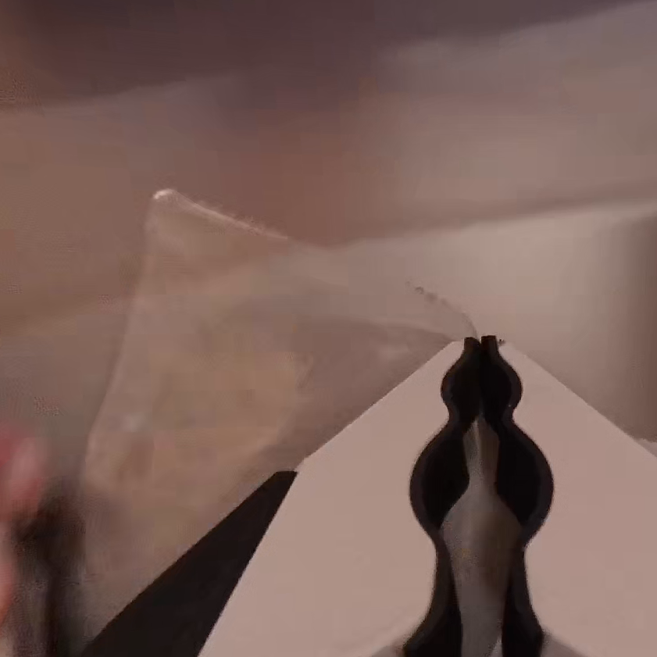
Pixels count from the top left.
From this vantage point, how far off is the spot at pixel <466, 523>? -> Its depth is about 139mm.
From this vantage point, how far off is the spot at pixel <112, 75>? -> Its depth is about 196mm.
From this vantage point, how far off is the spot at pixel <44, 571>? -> Its depth is about 160mm.
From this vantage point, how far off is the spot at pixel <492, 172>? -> Its depth is about 163mm.
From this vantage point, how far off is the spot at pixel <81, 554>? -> Its depth is about 160mm.
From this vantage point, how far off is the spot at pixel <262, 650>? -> Its depth is about 68mm.
